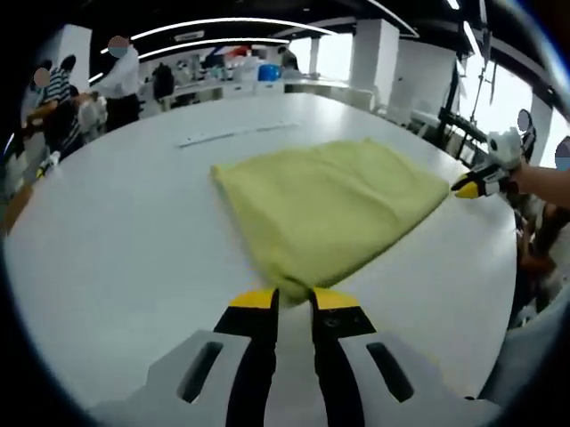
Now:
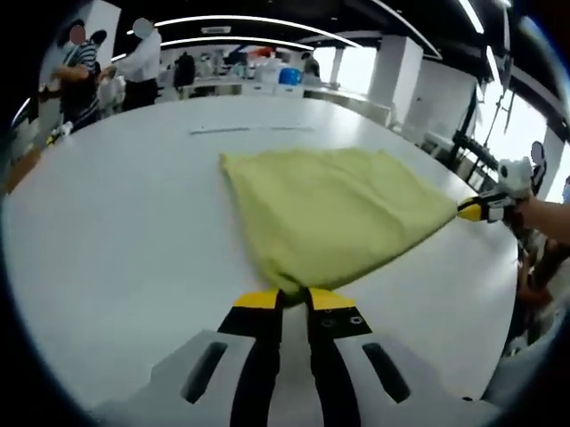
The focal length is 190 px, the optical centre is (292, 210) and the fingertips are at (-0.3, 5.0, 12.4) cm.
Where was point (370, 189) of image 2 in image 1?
[360, 180]
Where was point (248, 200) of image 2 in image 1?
[243, 208]
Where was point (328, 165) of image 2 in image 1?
[316, 161]
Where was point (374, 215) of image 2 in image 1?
[366, 206]
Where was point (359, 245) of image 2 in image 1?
[353, 239]
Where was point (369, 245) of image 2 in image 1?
[363, 237]
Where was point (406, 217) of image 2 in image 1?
[398, 204]
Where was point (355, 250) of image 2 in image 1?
[350, 244]
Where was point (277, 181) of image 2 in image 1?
[268, 186]
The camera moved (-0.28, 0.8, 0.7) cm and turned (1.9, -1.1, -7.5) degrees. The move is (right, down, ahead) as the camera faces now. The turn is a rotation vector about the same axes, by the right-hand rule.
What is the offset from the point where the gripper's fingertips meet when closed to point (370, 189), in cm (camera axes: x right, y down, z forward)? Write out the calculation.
Match in image 1: (360, 180)
Lens distortion: small
Without the rotation = (360, 180) rotated by (-1.9, 1.1, 7.5) degrees = (367, 196)
Shift in y = 196 - 189 = 7 px, too small to triangulate
Estimated depth ~ 23.0 cm
Right of the camera ~ 10.1 cm
Down from the camera ~ -2.7 cm
Offset = (right, down, depth) - fingertips = (10.1, -2.7, 23.0) - (-0.3, 5.0, 12.4) = (10.4, -7.7, 10.6) cm
Between the fingers? no
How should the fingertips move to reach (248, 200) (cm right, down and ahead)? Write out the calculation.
Match in image 1: (243, 208)
Lens distortion: small
Without the rotation = (243, 208) rotated by (-1.9, 1.1, 7.5) degrees = (247, 208)
Shift in y = 208 - 200 = 8 px, too small to triangulate
Estimated depth ~ 18.2 cm
Right of the camera ~ -4.4 cm
Down from the camera ~ -0.9 cm
Offset = (right, down, depth) - fingertips = (-4.4, -0.9, 18.2) - (-0.3, 5.0, 12.4) = (-4.1, -5.9, 5.8) cm
Between the fingers? no
